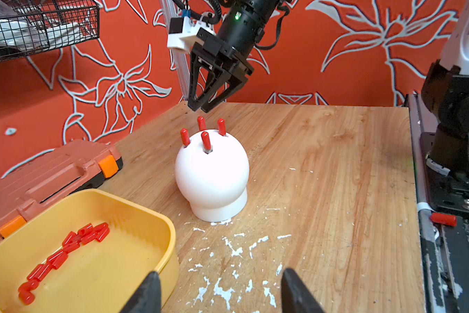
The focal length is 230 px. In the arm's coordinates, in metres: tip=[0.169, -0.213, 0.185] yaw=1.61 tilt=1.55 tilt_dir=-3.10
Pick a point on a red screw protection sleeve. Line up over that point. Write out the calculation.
Red screw protection sleeve: at (206, 140)
Spot straight below the gripper: below the image
Offset right in the image ≈ -0.025 m
Offset up in the image ≈ 0.228 m
Image right, in the arm's axes = (cos(yaw), sin(yaw)) = (cos(1.61), sin(1.61)) = (-0.039, 0.999)
Image up, in the arm's axes = (-sin(yaw), cos(yaw)) = (-0.999, -0.039)
Move = offset right × image right + offset up × image up = -0.025 × (-0.039, 0.999) + 0.228 × (-0.999, -0.039) = (-0.227, -0.034) m
Goal = tip + move = (0.169, -0.213) + (-0.227, -0.034) = (-0.058, -0.247) m
Distance to move = √((-0.227)² + (-0.034)²) = 0.230 m
Lined up before moving (within 0.02 m)? 0.230 ≥ 0.02, so no
